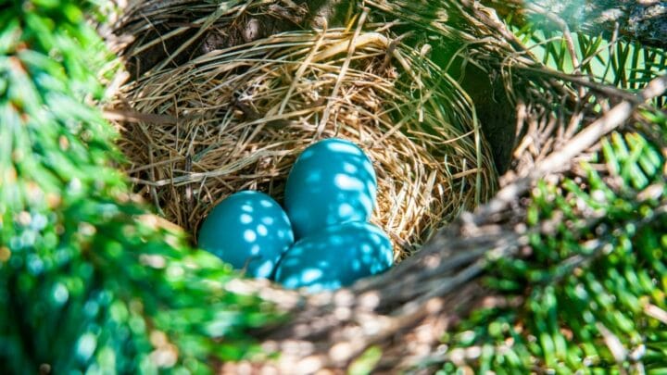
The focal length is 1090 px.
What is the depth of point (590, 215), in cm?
21.5
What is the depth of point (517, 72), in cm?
26.4
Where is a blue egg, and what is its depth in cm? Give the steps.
Position in the image: (335, 257)
Endpoints: (276, 274), (390, 243)
Span in the image = √((390 − 276)² + (274 − 243)²) = 118 px
Physical span ≈ 2.7 cm
Depth = focal length × physical span ÷ span in the image = 1090 × 2.7 ÷ 118 = 24.9 cm
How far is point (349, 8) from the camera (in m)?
0.29
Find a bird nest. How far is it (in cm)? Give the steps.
Position in the image: (299, 109)
Endpoints: (119, 123), (483, 137)
Span in the image = √((483 − 119)² + (137 − 123)²) = 364 px
Physical span ≈ 9.7 cm
Depth = focal length × physical span ÷ span in the image = 1090 × 9.7 ÷ 364 = 29.0 cm
